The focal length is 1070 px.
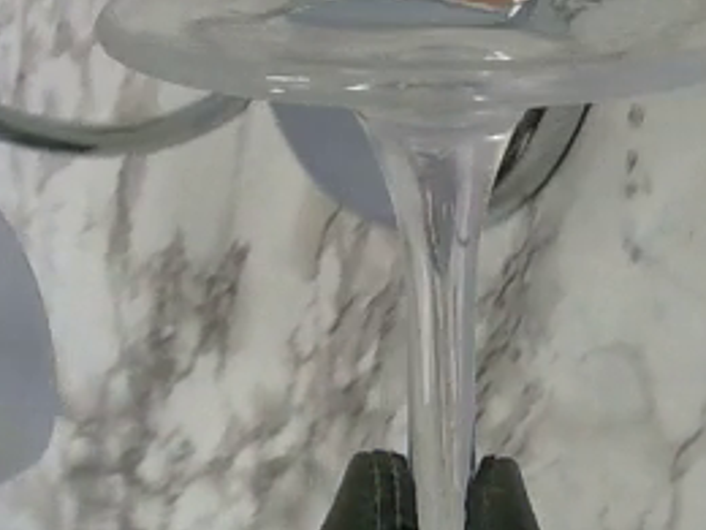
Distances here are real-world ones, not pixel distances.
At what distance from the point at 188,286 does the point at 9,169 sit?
20.7 cm

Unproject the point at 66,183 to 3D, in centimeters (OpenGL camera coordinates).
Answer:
(-14.9, 4.2, -58.8)

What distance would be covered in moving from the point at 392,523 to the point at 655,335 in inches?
7.33

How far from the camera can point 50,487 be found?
692 mm

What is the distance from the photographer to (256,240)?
44.3 cm

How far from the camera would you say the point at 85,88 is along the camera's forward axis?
54.9cm

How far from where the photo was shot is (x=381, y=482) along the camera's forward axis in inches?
5.12

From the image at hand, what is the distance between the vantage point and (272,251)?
43.3cm

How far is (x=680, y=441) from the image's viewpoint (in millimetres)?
280

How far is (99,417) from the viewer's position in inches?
23.95

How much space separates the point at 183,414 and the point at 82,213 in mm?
126

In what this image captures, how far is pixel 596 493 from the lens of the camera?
309 millimetres

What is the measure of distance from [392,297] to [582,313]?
8.9cm

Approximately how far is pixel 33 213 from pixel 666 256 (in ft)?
1.446

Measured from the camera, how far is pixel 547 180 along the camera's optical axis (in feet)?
1.008

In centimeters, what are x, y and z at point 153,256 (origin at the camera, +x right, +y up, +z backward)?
(-9.2, 0.3, -51.9)

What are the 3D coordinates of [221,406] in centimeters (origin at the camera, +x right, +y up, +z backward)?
(-5.9, -6.5, -49.1)
